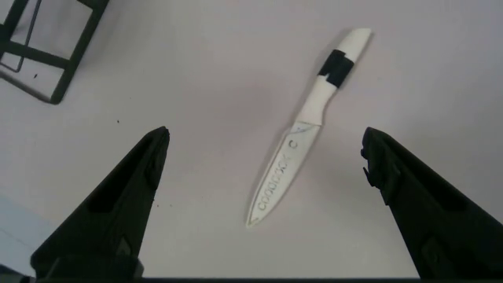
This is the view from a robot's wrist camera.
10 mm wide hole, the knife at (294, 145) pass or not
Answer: nope
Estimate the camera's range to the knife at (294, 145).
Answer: approx. 23.3 cm
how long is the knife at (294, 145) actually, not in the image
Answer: approx. 20.2 cm
